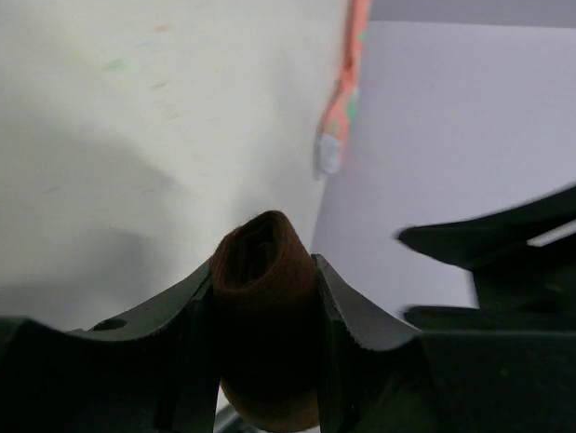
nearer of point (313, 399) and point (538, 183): point (313, 399)
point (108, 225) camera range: 16.4 cm
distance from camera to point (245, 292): 9.9 cm
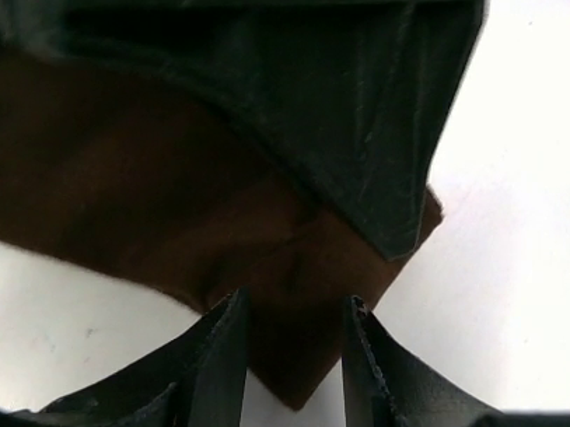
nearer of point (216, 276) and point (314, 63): point (314, 63)
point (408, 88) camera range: 13.8 cm
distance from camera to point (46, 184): 17.3 cm
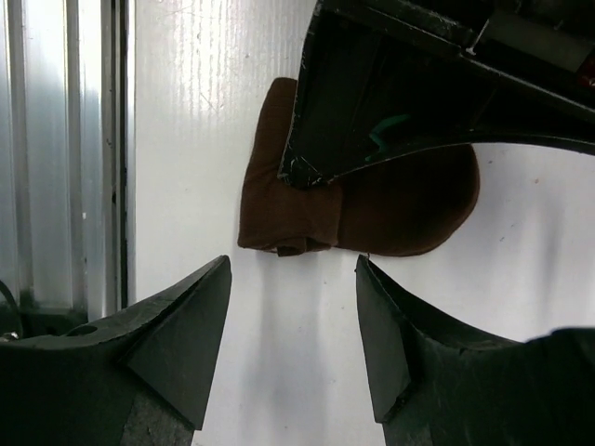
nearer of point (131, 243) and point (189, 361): point (189, 361)
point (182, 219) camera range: 20.8 cm
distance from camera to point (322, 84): 13.7 cm
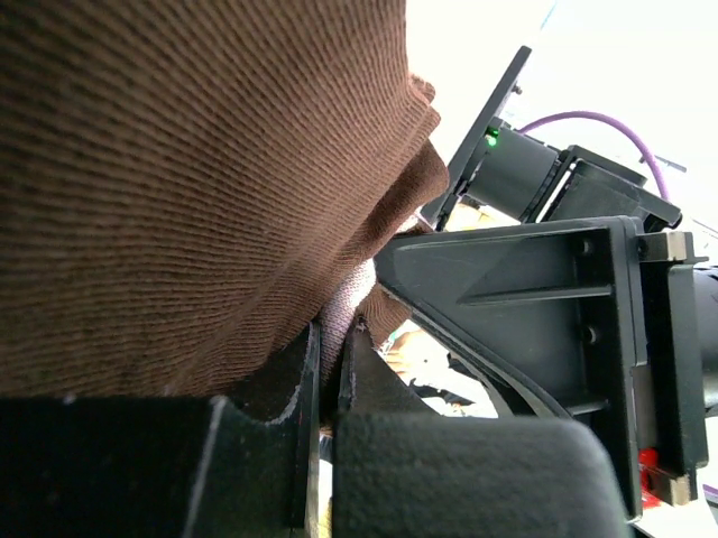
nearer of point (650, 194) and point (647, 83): point (650, 194)
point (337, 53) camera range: 8.2 cm
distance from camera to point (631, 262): 13.9 cm
